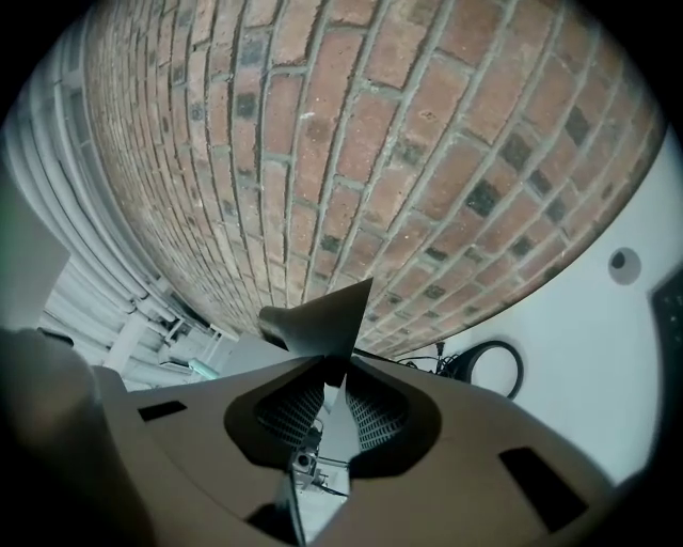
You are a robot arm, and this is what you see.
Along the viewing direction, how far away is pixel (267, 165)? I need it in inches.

It's roughly 8.2 inches from the lens.

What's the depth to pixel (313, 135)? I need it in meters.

Roughly 0.167 meters from the viewpoint.

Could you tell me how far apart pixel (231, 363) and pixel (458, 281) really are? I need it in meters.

approx 1.028 meters

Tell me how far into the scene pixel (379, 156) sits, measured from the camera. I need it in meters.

The camera is 0.170 meters from pixel (379, 156).

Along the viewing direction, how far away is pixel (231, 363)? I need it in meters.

It's roughly 0.710 meters from the lens.

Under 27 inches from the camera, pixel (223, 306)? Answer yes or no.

no

